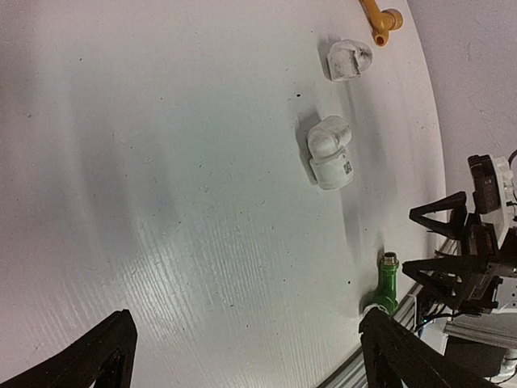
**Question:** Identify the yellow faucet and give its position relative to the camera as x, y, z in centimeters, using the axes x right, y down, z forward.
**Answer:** (20.7, -26.2, 33.8)

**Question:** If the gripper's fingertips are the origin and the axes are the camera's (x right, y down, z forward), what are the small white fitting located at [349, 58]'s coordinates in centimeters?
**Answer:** (10.2, -18.9, 16.2)

